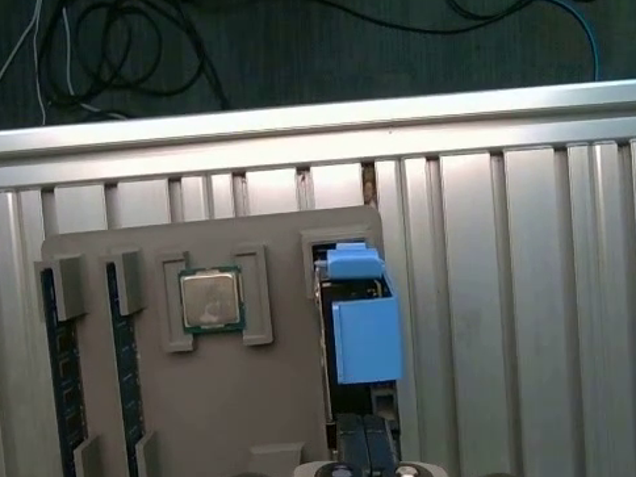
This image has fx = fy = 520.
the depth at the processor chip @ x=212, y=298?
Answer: 30.3 cm
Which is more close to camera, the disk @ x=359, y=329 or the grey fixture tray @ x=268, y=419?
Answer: the disk
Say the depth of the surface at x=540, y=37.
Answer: 114.3 cm
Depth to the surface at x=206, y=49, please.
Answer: 115.8 cm
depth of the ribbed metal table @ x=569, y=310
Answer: 32.0 cm
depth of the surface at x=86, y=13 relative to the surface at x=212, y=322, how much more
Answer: 86.1 cm
